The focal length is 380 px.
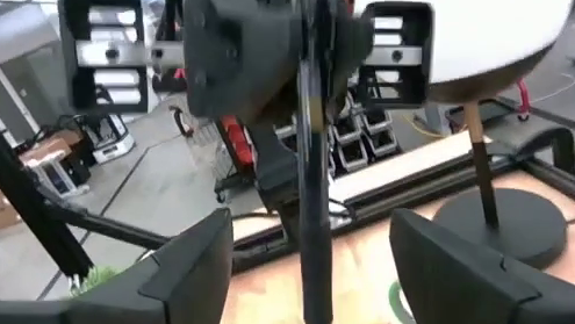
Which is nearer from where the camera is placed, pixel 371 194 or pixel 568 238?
pixel 568 238

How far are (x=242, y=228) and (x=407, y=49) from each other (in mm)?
591

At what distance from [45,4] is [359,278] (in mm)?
5476

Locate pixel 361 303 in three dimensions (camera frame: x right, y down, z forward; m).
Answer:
(0.095, 0.182, 0.487)

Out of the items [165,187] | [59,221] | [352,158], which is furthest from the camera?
[165,187]

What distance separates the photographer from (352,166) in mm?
2349

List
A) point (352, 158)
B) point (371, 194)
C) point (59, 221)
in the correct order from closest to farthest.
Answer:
point (59, 221) → point (371, 194) → point (352, 158)

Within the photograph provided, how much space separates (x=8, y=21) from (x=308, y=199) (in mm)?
5719

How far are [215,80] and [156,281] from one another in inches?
4.20

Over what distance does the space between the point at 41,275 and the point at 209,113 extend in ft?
10.91

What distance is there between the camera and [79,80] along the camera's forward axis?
0.547 ft

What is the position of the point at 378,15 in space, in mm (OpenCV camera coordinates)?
(46, -75, 192)

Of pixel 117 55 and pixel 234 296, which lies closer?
pixel 117 55

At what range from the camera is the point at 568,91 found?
249.0 cm

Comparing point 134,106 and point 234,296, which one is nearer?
point 134,106

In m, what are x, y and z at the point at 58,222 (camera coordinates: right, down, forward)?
(-0.351, 0.093, 0.560)

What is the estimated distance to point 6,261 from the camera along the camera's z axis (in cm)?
324.1

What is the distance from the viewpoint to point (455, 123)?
2.48m

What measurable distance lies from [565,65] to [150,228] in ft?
11.07

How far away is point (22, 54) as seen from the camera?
177.76 inches

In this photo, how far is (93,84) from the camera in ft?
0.56

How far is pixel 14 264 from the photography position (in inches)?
124.21

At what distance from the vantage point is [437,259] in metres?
0.08
